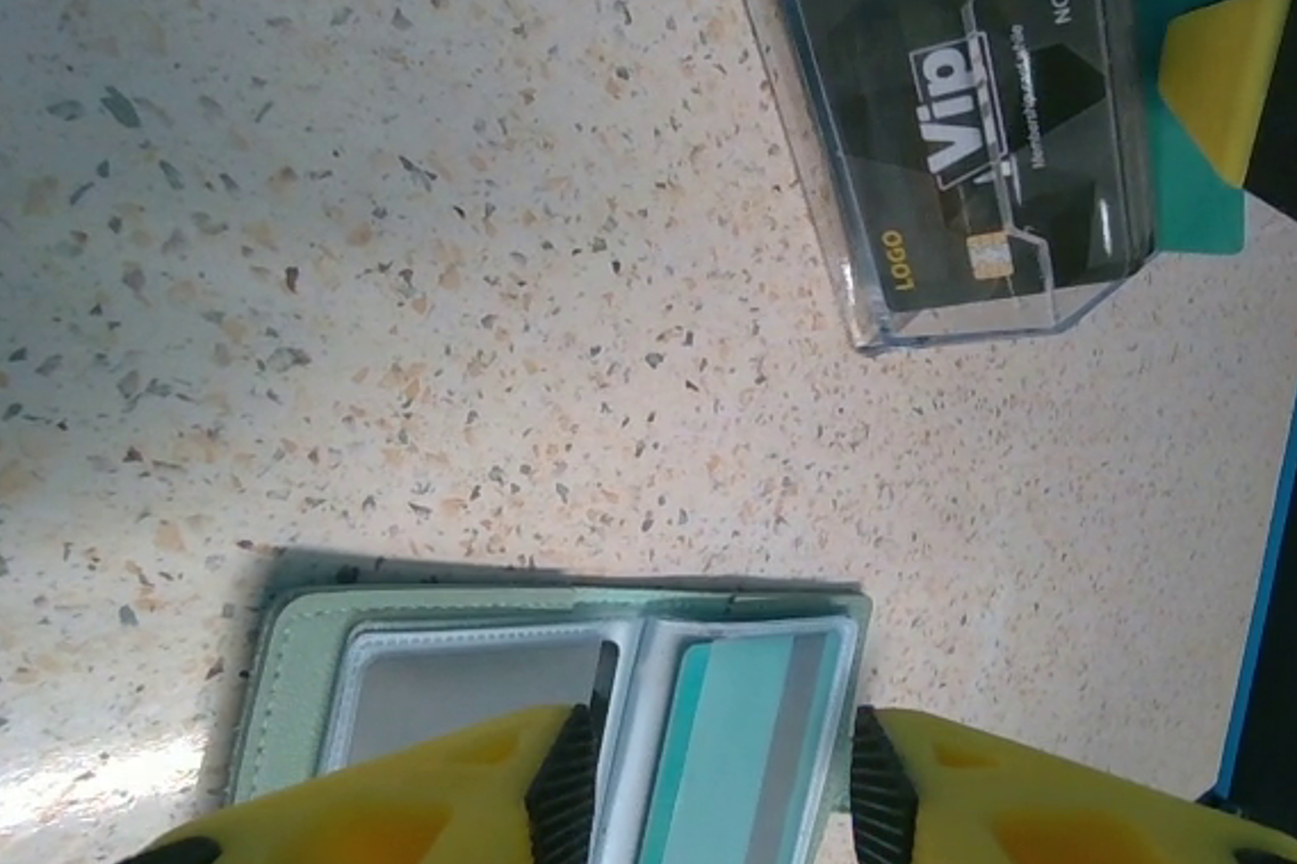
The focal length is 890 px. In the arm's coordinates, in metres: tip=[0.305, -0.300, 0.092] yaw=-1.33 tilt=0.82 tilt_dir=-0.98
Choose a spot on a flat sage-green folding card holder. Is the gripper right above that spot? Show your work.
Flat sage-green folding card holder: at (438, 666)
Spot straight below the gripper: (388, 557)
Error right in the picture ≈ 0.002 m
Error up in the picture ≈ -0.018 m
Picture right, in the arm's axes = (cos(yaw), sin(yaw)) = (cos(-1.33), sin(-1.33)) = (0.238, -0.971)
Picture up, in the arm's axes = (-sin(yaw), cos(yaw)) = (0.971, 0.238)
Move = error right × picture right + error up × picture up = 0.002 × (0.238, -0.971) + (-0.018) × (0.971, 0.238) = (-0.017, -0.006) m
Goal = tip + move = (0.305, -0.300) + (-0.017, -0.006) = (0.288, -0.306) m
Distance to move = √((-0.017)² + (-0.006)²) = 0.018 m
Lined up (within 0.02 m)? 0.018 < 0.02, so yes
